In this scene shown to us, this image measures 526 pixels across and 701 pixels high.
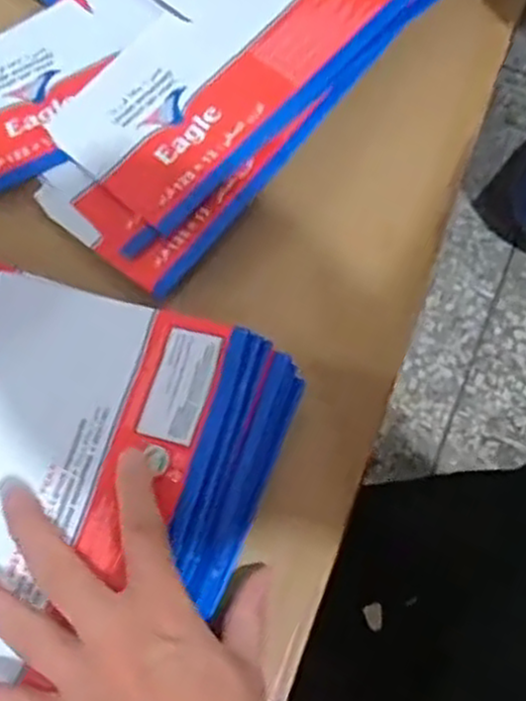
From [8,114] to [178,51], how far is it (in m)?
0.112

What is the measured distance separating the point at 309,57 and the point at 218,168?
9.0 cm

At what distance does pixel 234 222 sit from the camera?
17.38 inches

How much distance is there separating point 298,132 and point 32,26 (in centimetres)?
18.9

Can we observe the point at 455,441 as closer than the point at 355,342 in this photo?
No

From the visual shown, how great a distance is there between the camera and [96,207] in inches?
17.24

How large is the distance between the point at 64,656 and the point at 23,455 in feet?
0.381

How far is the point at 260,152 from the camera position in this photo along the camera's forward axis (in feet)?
1.446

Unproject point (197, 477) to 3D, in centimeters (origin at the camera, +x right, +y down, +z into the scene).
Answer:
(-3.2, 6.2, 37.4)

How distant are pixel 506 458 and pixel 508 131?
1.938ft

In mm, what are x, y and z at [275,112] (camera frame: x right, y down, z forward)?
(8, -141, 443)

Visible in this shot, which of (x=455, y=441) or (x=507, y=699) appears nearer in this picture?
(x=507, y=699)

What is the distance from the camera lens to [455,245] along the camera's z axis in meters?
1.268

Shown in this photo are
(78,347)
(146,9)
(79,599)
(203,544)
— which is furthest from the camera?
(146,9)

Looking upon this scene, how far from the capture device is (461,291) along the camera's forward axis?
49.01 inches

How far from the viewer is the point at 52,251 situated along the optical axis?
0.434 metres

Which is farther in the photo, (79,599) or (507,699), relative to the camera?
(507,699)

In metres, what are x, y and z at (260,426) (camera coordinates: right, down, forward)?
(-0.002, 0.039, 0.392)

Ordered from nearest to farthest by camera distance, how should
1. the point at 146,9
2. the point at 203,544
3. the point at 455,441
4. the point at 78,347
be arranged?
the point at 203,544, the point at 78,347, the point at 146,9, the point at 455,441

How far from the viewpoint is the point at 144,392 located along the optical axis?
387 mm

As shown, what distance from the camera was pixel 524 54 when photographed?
4.611 feet

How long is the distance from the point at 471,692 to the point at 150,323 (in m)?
0.265

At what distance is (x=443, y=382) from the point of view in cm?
119.0
